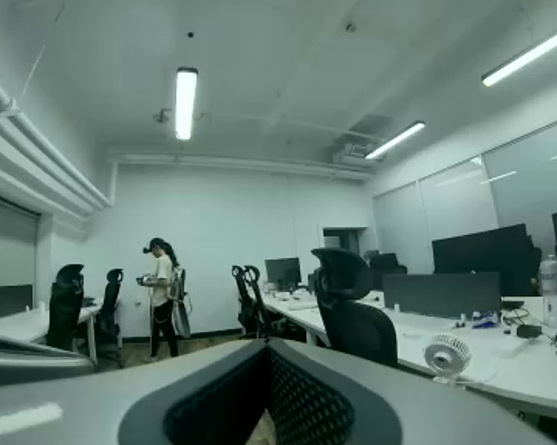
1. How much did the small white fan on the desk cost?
I can't tell the fan's price from a photo.
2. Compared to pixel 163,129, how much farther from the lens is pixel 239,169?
70 centimetres
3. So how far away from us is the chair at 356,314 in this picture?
68 centimetres
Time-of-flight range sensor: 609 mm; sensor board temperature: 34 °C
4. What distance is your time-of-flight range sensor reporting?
My time-of-flight range sensor is reporting 609 mm.
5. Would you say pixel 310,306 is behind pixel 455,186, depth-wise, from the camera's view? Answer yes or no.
no
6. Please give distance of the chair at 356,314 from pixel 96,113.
389 centimetres
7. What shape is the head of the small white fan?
The fan's head is round.
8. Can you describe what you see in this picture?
I see an office with white desks, black chairs, monitors, ceiling lights, and a person standing near the far wall wearing something on their head and back.
